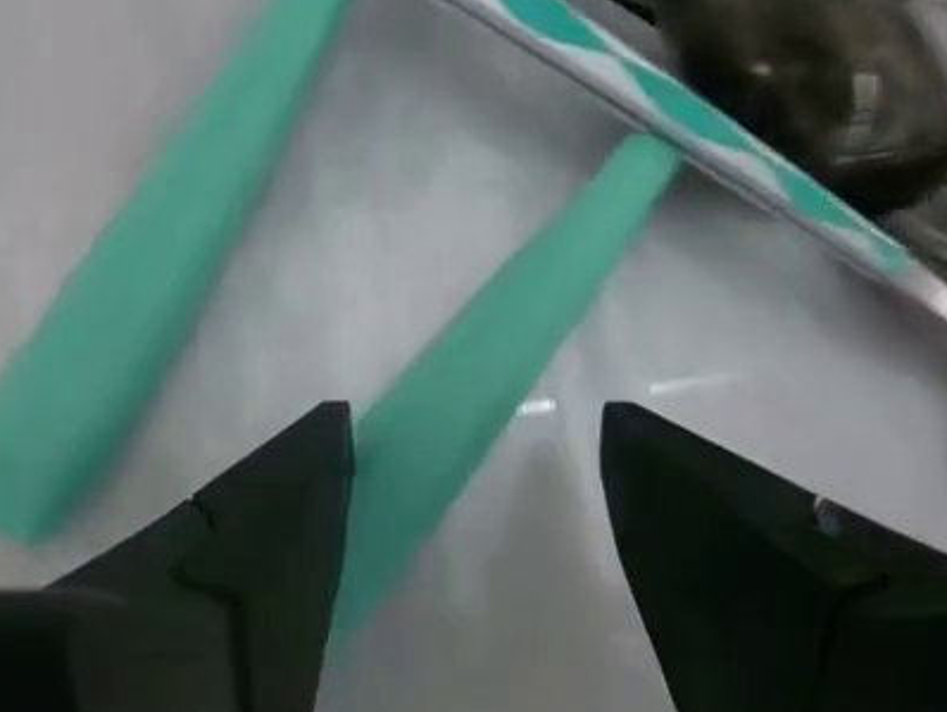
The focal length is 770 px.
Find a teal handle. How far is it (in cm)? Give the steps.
Pixel: (493, 382)
Opposite edges: (429, 344), (517, 406)
Apparent span = sqrt((517 - 429)**2 + (406 - 344)**2) = 108 px
Real span ~ 1.6 cm
Distance = focal length * real span / apparent span = 770 * 1.6 / 108 = 11.4 cm
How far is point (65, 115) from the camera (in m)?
0.136
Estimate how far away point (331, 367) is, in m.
0.125
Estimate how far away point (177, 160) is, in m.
0.123
